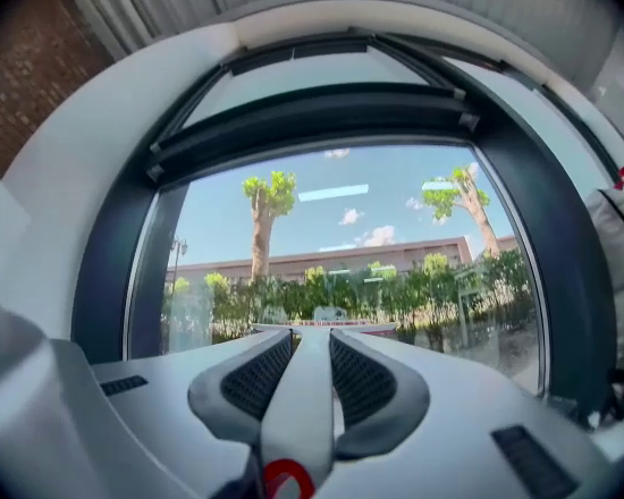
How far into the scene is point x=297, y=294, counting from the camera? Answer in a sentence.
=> Point x=297, y=294 sits about 27 cm away.
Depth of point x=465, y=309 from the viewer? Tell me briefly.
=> Maybe 21 cm.
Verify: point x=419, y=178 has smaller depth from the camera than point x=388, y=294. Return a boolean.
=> False
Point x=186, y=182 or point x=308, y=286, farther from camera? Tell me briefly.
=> Probably point x=186, y=182.
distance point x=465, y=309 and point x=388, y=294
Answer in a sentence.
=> They're about 14 cm apart.
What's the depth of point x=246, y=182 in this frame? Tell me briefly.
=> Around 37 cm.
